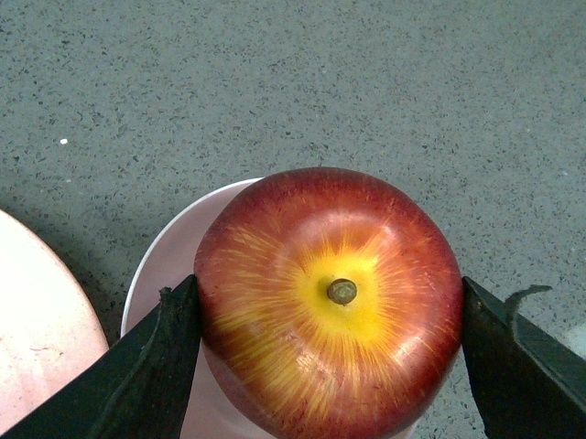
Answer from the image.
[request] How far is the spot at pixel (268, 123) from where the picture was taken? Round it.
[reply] It's about 9 inches away.
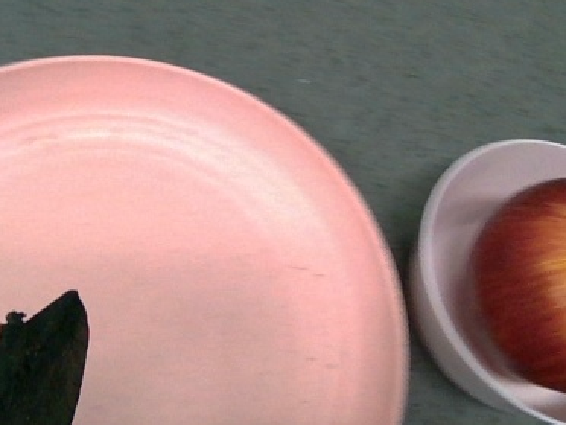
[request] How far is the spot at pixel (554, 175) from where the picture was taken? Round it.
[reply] It's about 11 inches away.
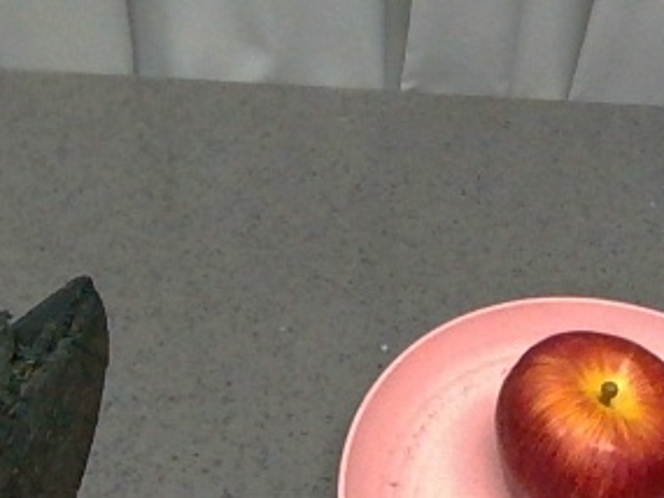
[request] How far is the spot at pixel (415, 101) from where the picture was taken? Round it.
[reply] It's about 27 inches away.
